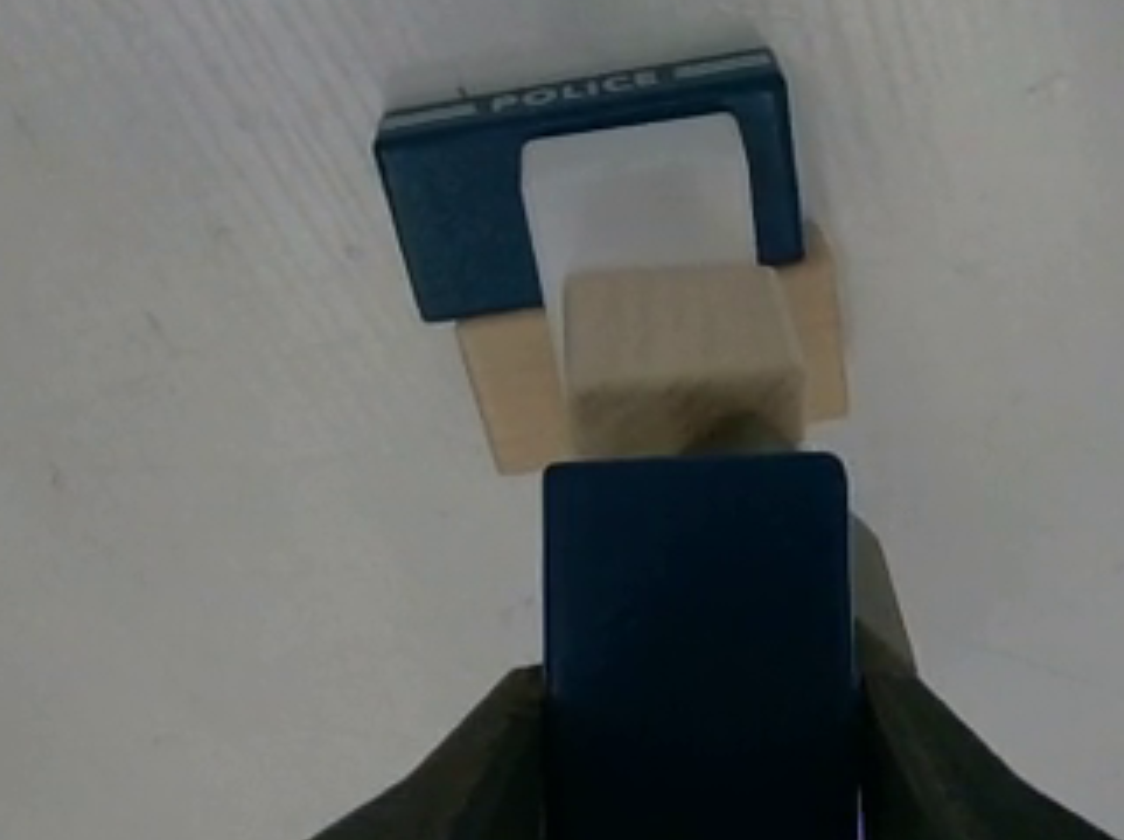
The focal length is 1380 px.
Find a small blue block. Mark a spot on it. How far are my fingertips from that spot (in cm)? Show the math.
Where the fingertips would meet: at (719, 663), depth ≈ 14.9 cm
Small blue block: at (698, 572), depth ≈ 13.3 cm
Ahead = object depth - fingertip depth = 13.3 - 14.9 = -1.6 cm
Right of the fingertips ≈ -0.2 cm
Down from the fingertips ≈ -1.1 cm
Distance = sqrt(ahead^2 + right^2 + down^2) = sqrt((-1.6)^2 + (-0.2)^2 + (-1.1)^2) = 2.0 cm
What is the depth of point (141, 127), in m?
0.199
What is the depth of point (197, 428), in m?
0.231
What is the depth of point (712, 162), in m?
0.185
